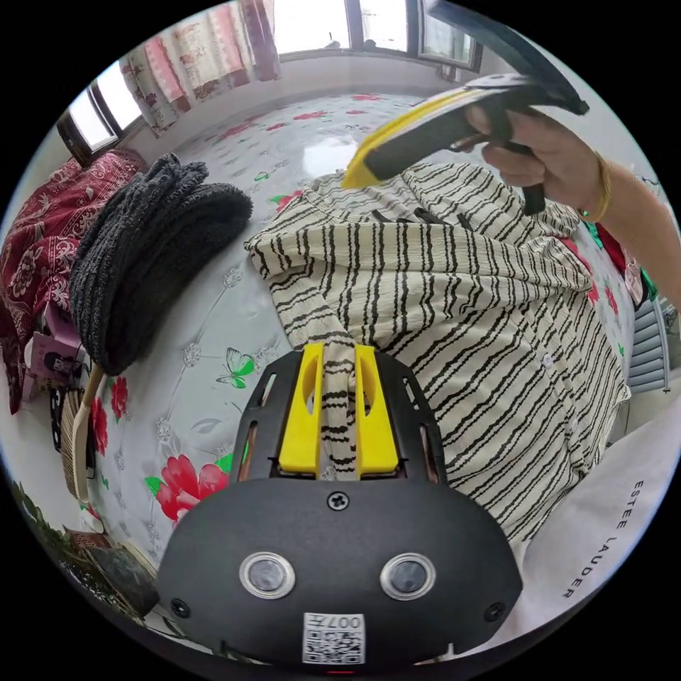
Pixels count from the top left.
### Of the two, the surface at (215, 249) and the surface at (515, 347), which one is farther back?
the surface at (215, 249)

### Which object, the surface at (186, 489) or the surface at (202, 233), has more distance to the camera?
the surface at (202, 233)

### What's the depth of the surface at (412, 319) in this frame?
about 16 cm

